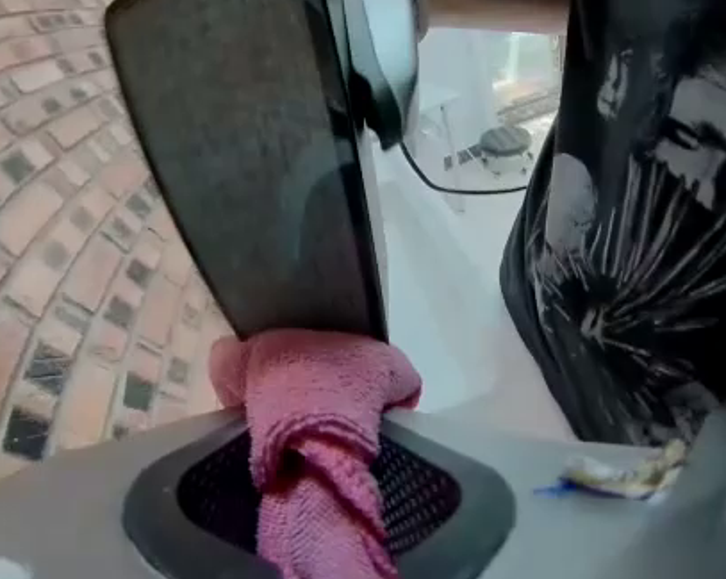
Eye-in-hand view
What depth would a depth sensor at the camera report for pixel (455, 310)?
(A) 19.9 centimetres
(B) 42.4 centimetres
B
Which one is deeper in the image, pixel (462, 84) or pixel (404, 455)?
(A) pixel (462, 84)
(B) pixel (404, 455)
A
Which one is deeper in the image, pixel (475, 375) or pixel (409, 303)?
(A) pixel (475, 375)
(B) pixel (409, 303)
B
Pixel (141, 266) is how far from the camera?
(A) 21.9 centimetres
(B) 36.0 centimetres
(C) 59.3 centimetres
B
